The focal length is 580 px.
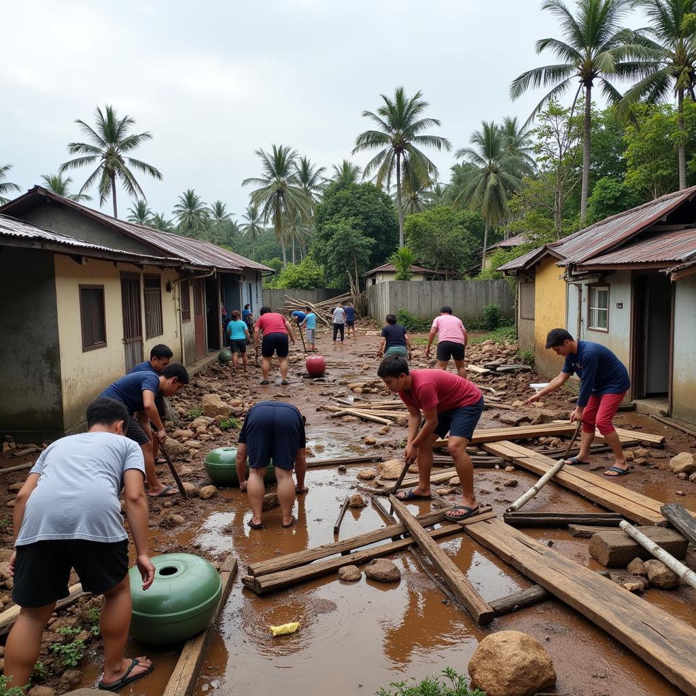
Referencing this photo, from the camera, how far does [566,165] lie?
23.5 m

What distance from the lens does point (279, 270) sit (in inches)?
2160

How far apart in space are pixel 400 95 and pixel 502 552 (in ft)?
111

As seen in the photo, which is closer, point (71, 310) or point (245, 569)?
point (245, 569)

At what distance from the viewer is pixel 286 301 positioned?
35406mm

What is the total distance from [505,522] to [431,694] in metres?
2.68

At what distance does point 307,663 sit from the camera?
11.8 ft

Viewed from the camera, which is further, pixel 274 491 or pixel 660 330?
pixel 660 330

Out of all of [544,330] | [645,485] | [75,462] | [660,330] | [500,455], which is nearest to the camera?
[75,462]

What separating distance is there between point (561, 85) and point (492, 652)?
26.0 m

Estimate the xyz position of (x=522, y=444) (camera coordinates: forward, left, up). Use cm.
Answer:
(844, -254, -140)

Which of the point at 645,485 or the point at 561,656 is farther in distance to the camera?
the point at 645,485

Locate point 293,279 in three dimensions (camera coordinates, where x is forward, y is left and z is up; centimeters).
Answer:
(3772, 352, 445)

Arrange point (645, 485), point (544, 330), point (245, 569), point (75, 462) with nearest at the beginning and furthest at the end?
point (75, 462) → point (245, 569) → point (645, 485) → point (544, 330)

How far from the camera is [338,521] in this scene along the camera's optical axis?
559 centimetres

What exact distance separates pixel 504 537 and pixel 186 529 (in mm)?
3047

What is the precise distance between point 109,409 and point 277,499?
3058 mm

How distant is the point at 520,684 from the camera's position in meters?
3.12

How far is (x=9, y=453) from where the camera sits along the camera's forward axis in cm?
787

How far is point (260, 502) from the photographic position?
5.70m

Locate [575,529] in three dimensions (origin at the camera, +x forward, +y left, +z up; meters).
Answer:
(5.34, -2.10, -1.68)

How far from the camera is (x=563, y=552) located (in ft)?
16.4

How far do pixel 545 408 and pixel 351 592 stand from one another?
7341mm
